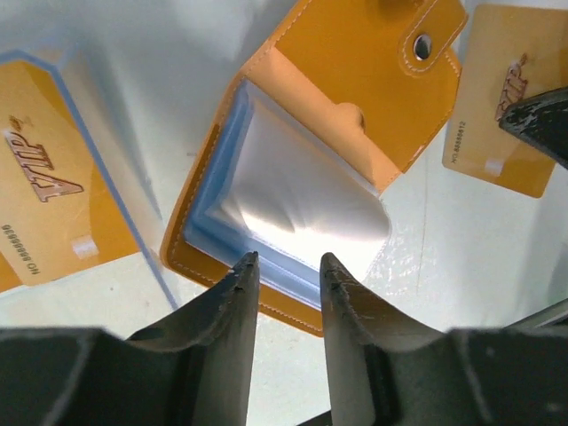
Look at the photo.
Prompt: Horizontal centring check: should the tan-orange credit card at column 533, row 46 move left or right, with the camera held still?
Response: Left.

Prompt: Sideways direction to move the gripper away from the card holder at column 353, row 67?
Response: Left.

